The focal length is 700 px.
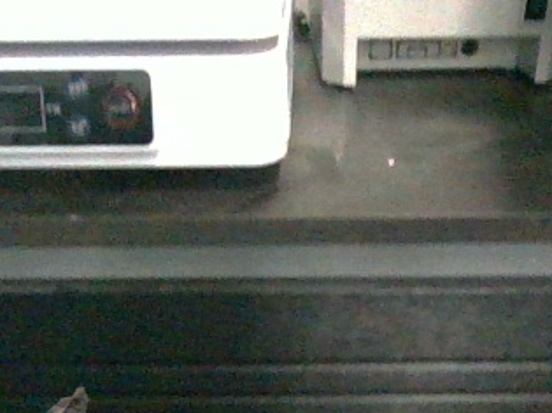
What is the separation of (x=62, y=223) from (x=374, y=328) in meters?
0.16

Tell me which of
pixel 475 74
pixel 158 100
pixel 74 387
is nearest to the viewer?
pixel 158 100

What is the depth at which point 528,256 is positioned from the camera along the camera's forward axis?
0.34 m

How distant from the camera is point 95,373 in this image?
0.37 m

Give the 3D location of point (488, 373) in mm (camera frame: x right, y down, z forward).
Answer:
(114, 90, 370)

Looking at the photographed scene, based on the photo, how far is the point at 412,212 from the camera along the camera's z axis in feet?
1.12

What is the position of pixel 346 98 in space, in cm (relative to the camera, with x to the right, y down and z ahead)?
(4.9, -7.4, 49.6)

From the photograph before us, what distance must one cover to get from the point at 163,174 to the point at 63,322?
9.1cm

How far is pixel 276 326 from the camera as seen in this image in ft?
1.18

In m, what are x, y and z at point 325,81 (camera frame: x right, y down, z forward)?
(0.037, -0.092, 0.533)

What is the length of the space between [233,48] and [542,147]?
0.19 metres

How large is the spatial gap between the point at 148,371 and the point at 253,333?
60 mm

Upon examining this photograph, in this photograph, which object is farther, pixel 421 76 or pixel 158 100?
pixel 421 76

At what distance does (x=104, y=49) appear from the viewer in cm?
33.2

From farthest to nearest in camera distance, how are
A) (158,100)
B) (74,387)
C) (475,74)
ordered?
(475,74) → (74,387) → (158,100)

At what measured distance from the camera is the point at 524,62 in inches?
20.78

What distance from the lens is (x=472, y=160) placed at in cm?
39.5

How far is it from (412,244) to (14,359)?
212mm

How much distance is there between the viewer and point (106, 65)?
328mm

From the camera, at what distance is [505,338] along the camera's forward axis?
1.188ft

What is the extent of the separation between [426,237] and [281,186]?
3.08 inches

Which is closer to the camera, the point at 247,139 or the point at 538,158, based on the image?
the point at 247,139

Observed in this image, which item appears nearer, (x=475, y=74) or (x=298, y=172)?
(x=298, y=172)
